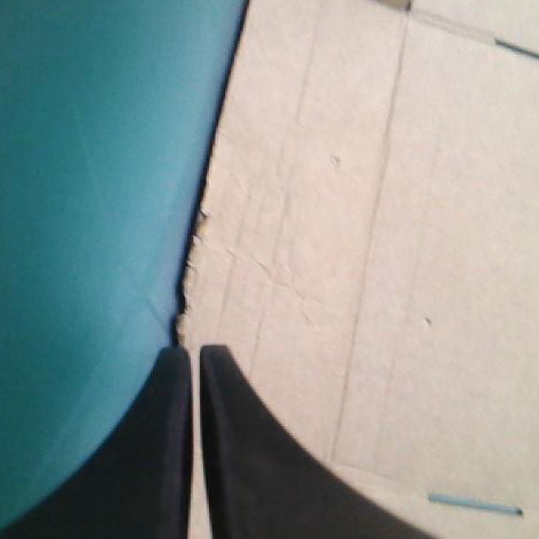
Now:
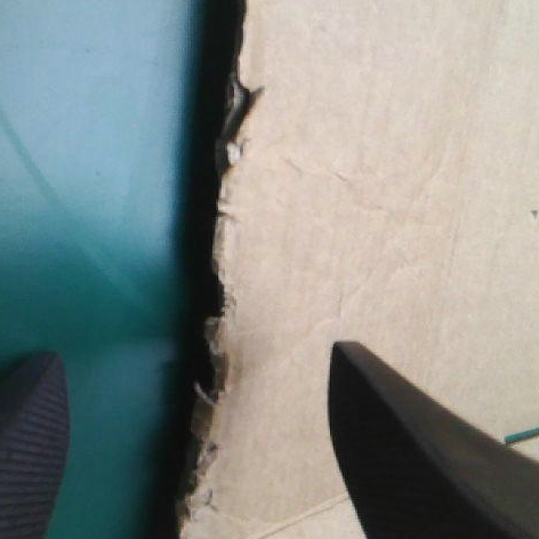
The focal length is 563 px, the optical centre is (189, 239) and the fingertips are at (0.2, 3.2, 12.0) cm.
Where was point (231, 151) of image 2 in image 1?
[194, 238]
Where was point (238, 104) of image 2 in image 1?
[200, 220]
